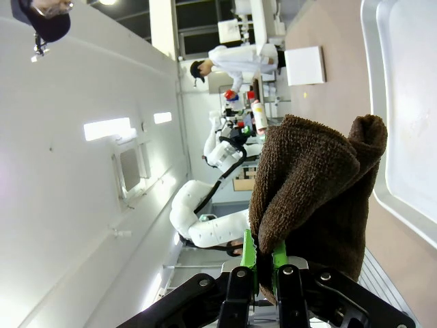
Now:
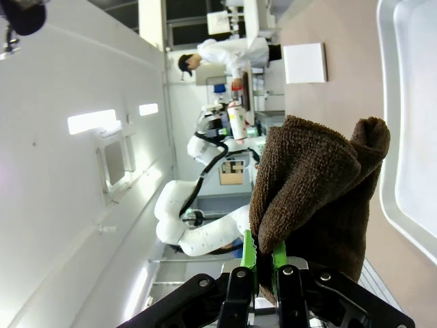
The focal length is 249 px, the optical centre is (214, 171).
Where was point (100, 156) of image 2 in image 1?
[115, 162]
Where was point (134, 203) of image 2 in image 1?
[149, 209]
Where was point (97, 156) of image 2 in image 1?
[112, 162]
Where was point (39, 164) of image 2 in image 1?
[56, 169]
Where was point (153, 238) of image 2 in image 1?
[168, 244]
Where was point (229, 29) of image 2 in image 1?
[239, 37]
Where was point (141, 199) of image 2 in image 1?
[156, 205]
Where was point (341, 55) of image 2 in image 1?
[336, 56]
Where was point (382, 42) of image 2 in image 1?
[366, 40]
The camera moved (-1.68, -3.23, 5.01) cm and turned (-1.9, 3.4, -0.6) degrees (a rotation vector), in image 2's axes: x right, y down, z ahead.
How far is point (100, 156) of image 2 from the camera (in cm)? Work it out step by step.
In image 1: (115, 162)
Lens distortion: too large to triangulate
Depth by eye ≈ 267.2 cm
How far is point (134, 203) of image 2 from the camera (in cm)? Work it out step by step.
In image 1: (149, 209)
Lens distortion: small
With the camera's turn undone = (149, 209) rotated by (1.9, -3.4, 0.6) degrees = (133, 200)
Shift in y = 200 - 203 = -3 px, too small to triangulate
Depth by eye ≈ 361.6 cm
